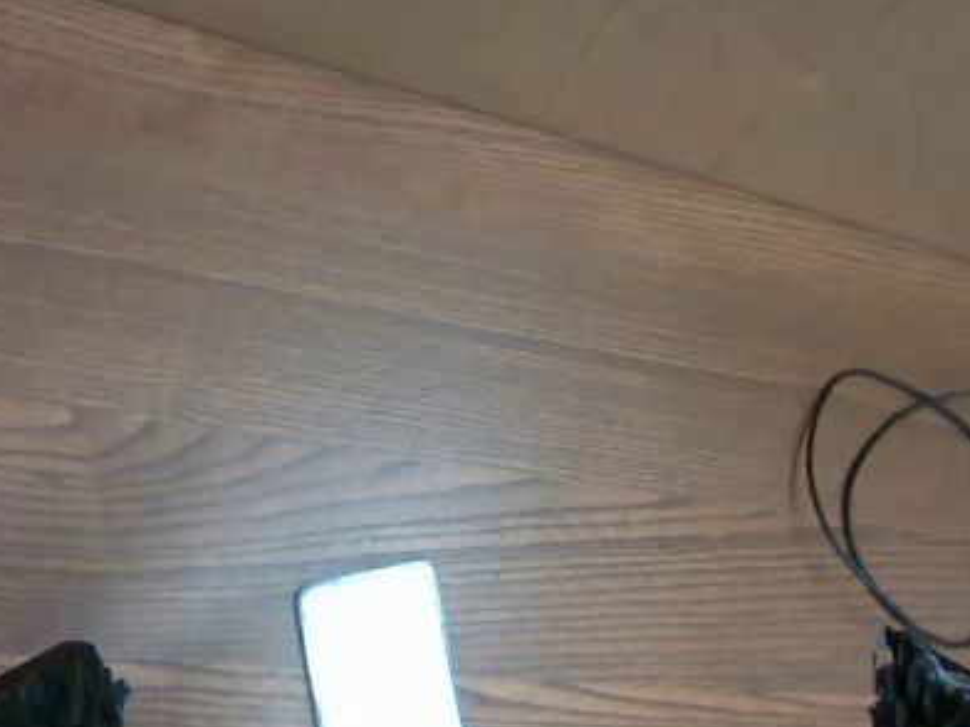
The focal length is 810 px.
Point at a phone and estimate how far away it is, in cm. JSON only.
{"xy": [377, 644], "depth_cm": 42.9}
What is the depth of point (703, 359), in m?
0.575
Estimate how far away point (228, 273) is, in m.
0.465
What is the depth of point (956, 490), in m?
0.631
